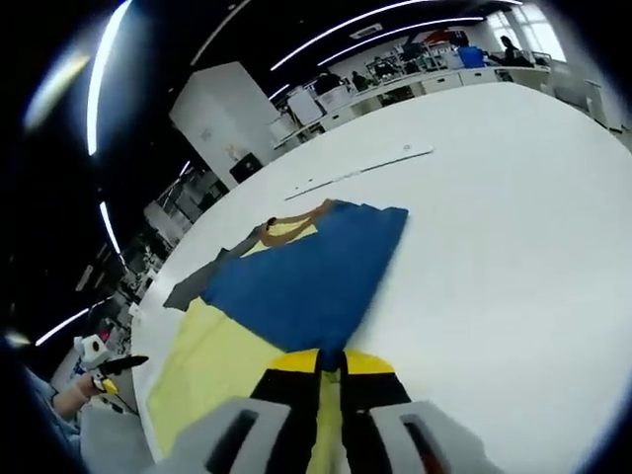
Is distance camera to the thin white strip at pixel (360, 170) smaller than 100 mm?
no
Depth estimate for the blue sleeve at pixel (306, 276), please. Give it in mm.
188 mm
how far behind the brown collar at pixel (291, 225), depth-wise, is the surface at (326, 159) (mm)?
185 mm
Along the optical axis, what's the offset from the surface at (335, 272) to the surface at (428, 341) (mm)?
-68 mm
